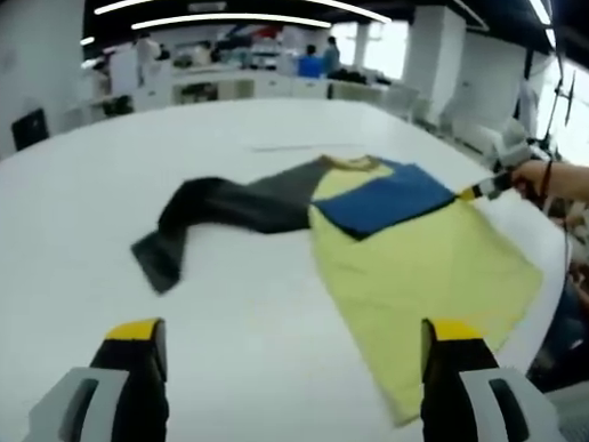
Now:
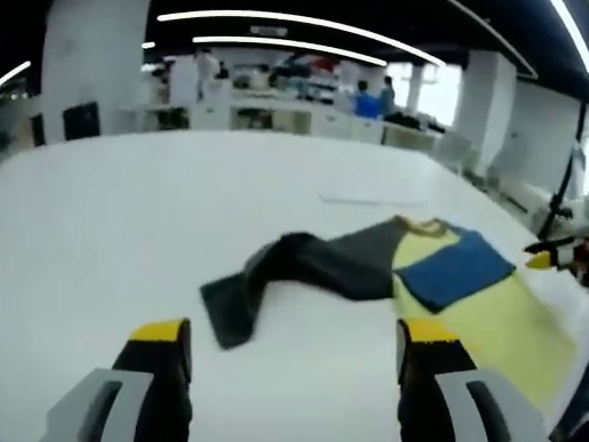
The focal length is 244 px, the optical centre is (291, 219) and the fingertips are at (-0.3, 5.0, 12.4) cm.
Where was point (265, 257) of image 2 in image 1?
[170, 204]
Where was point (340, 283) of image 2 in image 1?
[254, 220]
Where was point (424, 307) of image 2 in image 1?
[346, 235]
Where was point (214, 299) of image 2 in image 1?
[142, 253]
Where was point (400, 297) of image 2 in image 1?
[317, 227]
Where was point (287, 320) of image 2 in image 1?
[207, 259]
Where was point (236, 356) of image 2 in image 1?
[168, 300]
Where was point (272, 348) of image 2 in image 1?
[197, 289]
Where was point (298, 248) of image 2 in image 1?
[208, 192]
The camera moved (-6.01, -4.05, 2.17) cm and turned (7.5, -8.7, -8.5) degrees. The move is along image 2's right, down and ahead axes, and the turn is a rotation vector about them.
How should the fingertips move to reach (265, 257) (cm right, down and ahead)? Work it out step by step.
In image 1: (170, 204)
Lens distortion: too large to triangulate
Depth by eye ≈ 24.8 cm
Right of the camera = (x − centre x) × depth ÷ focal length = (265 − 291) × 24.8 ÷ 244 = -2.6 cm
Down from the camera = (y − centre y) × depth ÷ focal length = (257 − 219) × 24.8 ÷ 244 = 3.9 cm
From the fingertips = (right, down, depth) − fingertips = (-2.6, 3.9, 24.8) − (-0.3, 5.0, 12.4) = (-2.3, -1.1, 12.4) cm
Is that point where the fingertips would close? no
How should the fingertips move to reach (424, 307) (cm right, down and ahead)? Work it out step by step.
In image 1: (346, 235)
Lens distortion: too large to triangulate
Depth by eye ≈ 25.9 cm
Right of the camera ≈ 16.7 cm
Down from the camera ≈ 11.1 cm
From the fingertips = (right, down, depth) − fingertips = (16.7, 11.1, 25.9) − (-0.3, 5.0, 12.4) = (17.0, 6.1, 13.5) cm
Is that point where the fingertips would close? no
